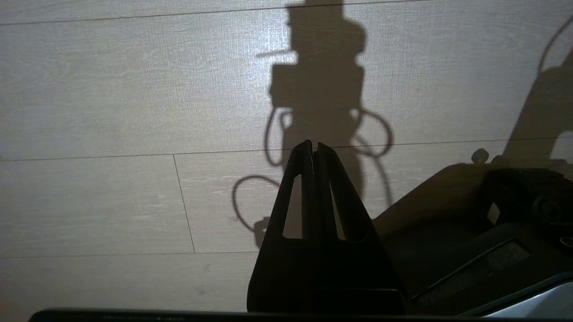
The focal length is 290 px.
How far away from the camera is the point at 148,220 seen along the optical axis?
20.24 inches

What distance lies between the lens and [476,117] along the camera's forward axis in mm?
432

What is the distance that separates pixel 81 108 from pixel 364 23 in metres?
0.434

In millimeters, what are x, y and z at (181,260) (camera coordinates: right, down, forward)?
(-200, 182, 547)

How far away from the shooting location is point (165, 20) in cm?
38.9

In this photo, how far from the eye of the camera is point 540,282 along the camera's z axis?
0.240 meters

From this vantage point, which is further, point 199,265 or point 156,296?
point 156,296

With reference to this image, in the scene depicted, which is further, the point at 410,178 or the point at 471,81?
the point at 410,178

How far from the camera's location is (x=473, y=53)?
39.8 centimetres

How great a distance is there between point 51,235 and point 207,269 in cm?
29.5

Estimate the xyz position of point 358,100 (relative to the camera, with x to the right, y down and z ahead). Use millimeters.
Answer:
(106, -94, 426)

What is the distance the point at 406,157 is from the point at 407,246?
14.0 cm

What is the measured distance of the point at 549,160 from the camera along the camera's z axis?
0.456 metres

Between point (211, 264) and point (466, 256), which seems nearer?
point (466, 256)

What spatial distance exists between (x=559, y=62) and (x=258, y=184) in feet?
1.533

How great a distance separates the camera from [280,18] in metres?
0.386

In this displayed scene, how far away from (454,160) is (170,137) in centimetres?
45.0

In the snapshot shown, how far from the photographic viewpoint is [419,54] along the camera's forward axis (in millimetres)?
400

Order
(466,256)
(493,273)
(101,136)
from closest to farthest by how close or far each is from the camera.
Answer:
(493,273) < (466,256) < (101,136)

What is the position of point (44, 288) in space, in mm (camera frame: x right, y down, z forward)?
(-497, 254, 588)

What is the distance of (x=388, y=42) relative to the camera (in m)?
0.395

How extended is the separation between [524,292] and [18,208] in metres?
0.737

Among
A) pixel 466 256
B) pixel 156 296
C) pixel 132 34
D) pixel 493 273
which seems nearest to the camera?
pixel 493 273
